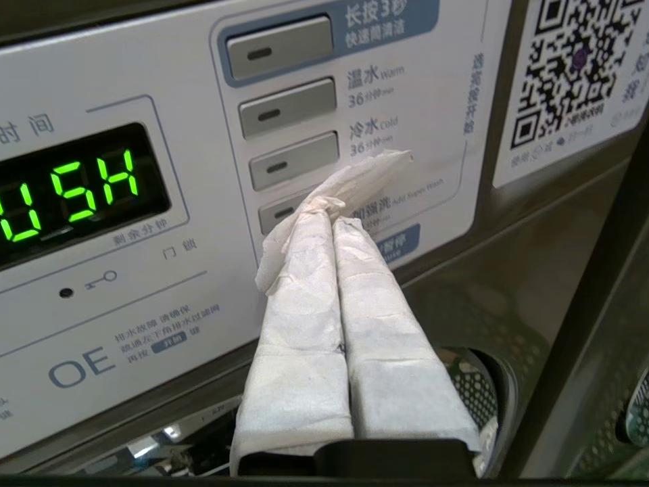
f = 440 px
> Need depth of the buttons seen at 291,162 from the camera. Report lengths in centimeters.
12.1 cm
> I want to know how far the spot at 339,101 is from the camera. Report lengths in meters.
0.119 m
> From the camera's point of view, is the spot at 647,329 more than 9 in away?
yes
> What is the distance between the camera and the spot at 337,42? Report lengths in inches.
4.3 in
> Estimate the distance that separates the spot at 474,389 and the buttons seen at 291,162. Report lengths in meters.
0.302 m
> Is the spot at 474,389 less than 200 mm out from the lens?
no
